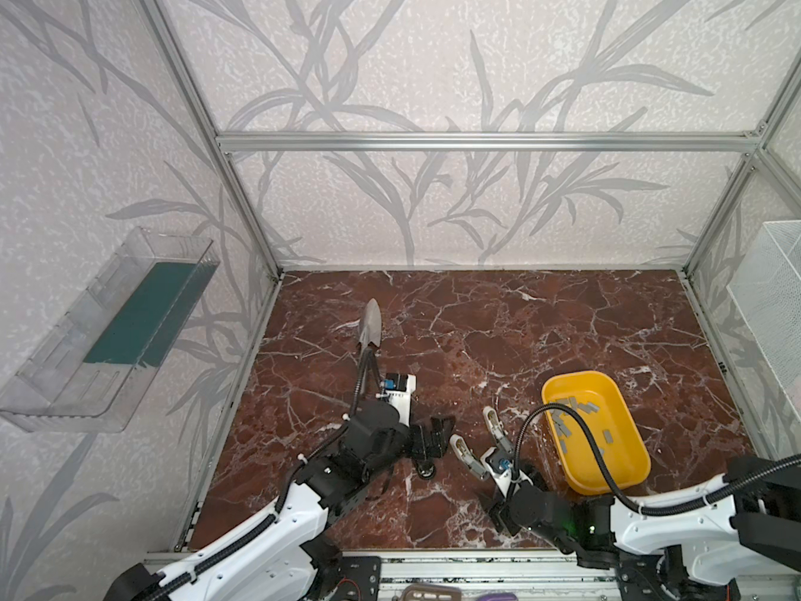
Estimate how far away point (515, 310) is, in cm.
114.6
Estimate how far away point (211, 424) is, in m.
0.981
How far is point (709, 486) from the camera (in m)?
0.498
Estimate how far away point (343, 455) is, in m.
0.634
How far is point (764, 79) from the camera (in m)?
0.884
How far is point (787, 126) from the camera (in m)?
0.914
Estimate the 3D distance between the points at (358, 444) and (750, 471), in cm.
47.9
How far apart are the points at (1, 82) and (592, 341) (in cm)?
110.2
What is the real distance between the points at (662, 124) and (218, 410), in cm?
119.3
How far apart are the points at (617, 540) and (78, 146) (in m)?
0.945
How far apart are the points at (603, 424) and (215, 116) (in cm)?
105.6
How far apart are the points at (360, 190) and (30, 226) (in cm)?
63.0
